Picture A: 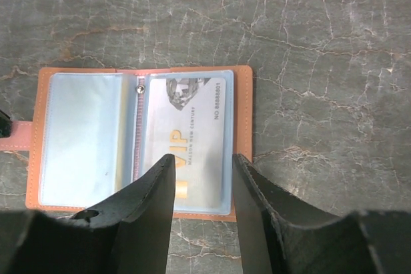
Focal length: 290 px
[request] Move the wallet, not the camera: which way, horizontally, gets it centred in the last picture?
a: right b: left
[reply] a
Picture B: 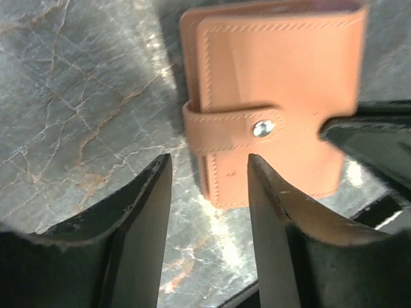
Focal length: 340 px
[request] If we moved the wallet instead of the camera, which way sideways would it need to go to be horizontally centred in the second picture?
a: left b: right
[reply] a
